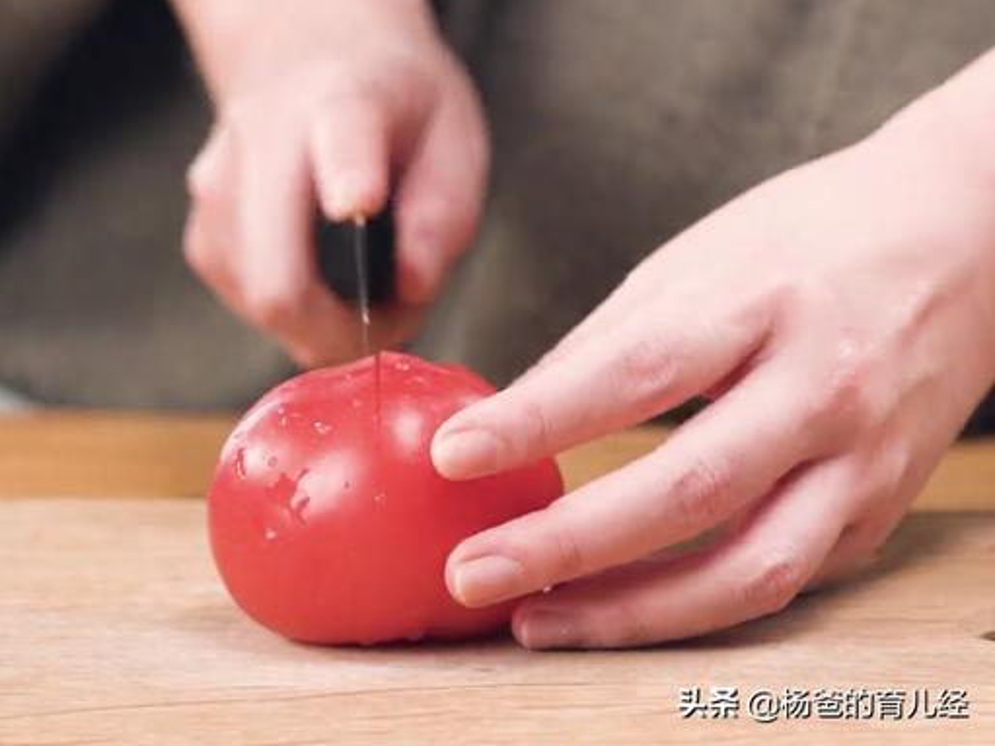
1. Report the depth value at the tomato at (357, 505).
About 0.621 m.
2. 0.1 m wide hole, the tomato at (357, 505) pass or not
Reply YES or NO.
YES
